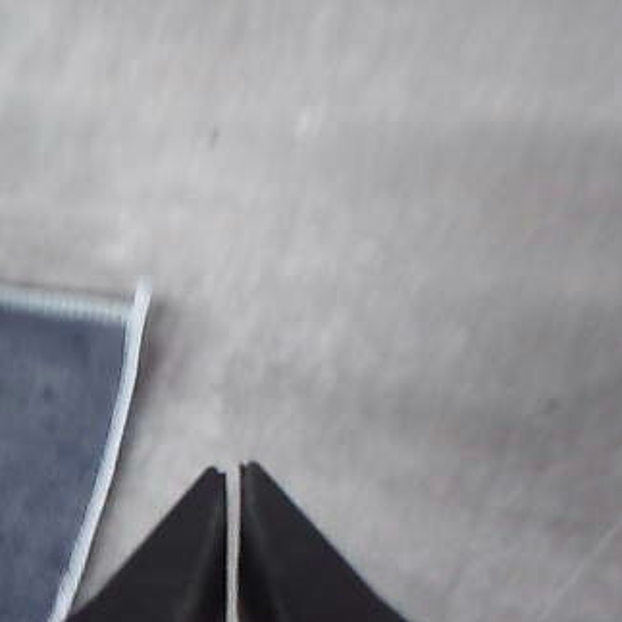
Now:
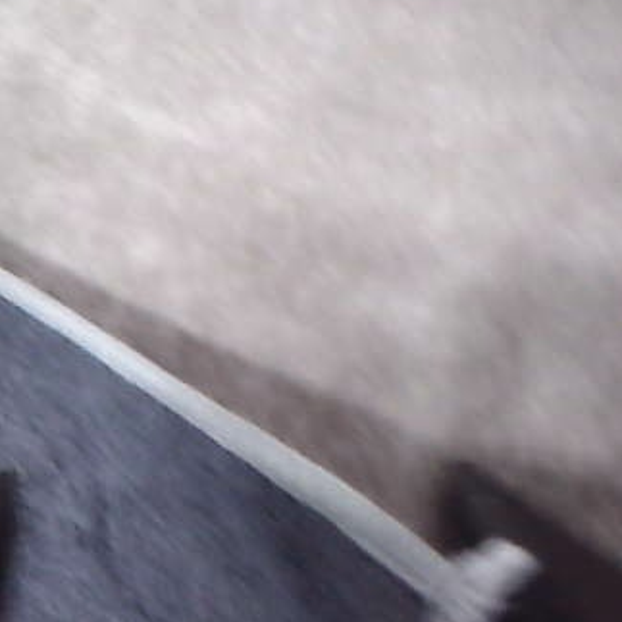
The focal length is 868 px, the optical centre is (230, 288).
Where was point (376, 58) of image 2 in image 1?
[93, 163]
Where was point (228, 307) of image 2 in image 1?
[39, 269]
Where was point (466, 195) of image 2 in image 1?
[133, 207]
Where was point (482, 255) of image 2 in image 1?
[140, 226]
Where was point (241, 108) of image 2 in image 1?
[36, 189]
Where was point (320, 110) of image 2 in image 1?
[72, 185]
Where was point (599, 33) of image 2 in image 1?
[173, 146]
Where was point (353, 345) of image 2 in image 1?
[95, 270]
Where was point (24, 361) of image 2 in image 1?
out of view
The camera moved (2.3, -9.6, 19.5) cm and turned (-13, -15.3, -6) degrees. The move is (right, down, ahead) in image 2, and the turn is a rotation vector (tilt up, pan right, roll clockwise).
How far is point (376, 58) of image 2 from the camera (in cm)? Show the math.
Match in image 1: (93, 163)
Lens distortion: small
Without the rotation = (93, 163) rotated by (13, 15.3, 6) degrees = (351, -51)
Disparity in y = -51 − 58 = -109 px
Pixels from centre = -51 − 288 = -339 px
Depth = (focal length × move down − pixels from centre × move ahead) / disparity = (868 × (-9.6) − (-339) × 19.5) / (-109) = (-8332.8 − (-6610.5)) / (-109) = -1722.3 / (-109) = 15.8 cm
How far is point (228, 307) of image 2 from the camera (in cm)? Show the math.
Match in image 1: (39, 269)
Lens distortion: small
Without the rotation = (39, 269) rotated by (13, 15.3, 6) degrees = (286, 61)
Disparity in y = 61 − 307 = -246 px
Pixels from centre = 61 − 288 = -227 px
Depth = (focal length × move down − pixels from centre × move ahead) / disparity = (868 × (-9.6) − (-227) × 19.5) / (-246) = (-8332.8 − (-4426.5)) / (-246) = -3906.3 / (-246) = 15.9 cm
